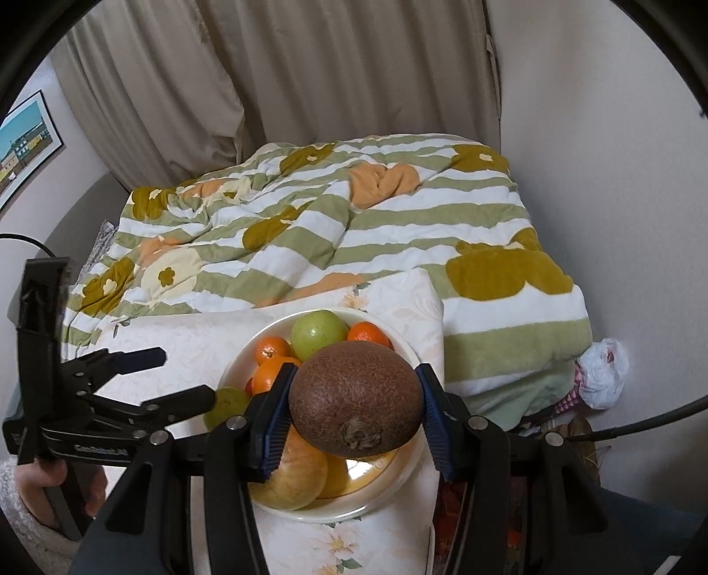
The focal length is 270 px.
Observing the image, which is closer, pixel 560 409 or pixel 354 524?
pixel 354 524

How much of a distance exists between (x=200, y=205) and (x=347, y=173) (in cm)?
60.7

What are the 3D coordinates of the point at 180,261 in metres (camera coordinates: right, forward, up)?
(-0.553, 0.726, 0.130)

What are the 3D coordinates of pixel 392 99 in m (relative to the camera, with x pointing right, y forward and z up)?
(0.167, 0.958, 0.902)

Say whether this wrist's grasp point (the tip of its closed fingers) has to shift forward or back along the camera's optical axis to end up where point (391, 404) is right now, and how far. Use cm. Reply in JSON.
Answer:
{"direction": "back", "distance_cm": 4.4}

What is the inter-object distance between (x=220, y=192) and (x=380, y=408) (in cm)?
109.6

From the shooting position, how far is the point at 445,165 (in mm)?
753

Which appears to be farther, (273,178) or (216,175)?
(216,175)

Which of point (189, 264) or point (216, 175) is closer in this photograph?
point (189, 264)

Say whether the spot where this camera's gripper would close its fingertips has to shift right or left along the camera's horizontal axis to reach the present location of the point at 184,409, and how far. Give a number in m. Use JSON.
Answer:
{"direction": "left", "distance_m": 0.102}

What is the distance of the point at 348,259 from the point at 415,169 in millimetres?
375

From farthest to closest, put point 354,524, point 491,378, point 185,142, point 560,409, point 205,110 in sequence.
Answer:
point 185,142, point 205,110, point 560,409, point 491,378, point 354,524

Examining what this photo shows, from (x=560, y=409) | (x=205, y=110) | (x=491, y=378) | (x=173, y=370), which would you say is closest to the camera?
(x=173, y=370)

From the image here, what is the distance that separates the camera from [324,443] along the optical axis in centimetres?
8.7

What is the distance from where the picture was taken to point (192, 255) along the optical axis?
2.376 feet

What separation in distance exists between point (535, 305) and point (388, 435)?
0.370 meters

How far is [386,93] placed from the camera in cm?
93.3

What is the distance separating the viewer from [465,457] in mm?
63

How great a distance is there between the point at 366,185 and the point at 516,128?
2.144 feet

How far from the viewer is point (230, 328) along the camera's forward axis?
1.076 feet

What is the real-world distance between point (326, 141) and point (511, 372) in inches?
50.13

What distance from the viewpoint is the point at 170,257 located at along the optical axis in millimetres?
736

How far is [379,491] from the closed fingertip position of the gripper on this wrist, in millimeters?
113

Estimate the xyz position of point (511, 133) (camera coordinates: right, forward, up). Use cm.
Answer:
(61.1, 78.2, 66.1)

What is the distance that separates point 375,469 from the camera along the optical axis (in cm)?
19.6

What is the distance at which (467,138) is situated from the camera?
3.467 ft

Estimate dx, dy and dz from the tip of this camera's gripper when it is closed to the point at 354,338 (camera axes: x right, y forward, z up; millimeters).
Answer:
(-2, 98, 6)
